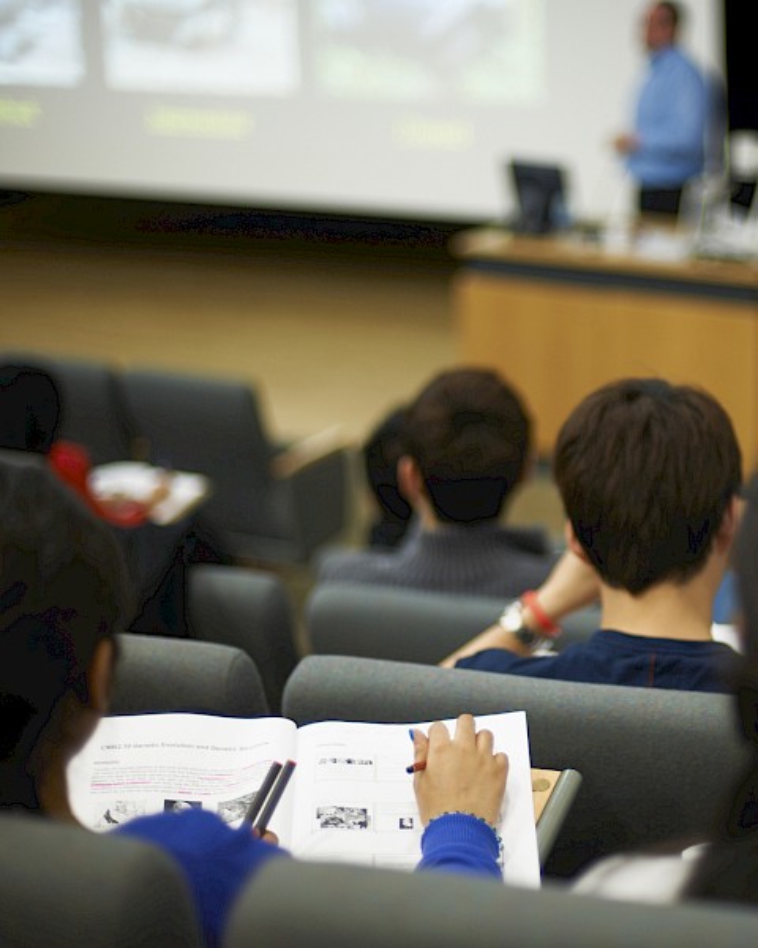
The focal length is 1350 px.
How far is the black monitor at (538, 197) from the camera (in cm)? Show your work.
Opposite edges: (538, 162), (538, 235)
True size ≈ 28.5 cm
Size in pixels = 235 − 162 = 73 px
Distance from the camera = focal length × true size / size in pixels = 1350 × 28.5 / 73 = 527.1 cm
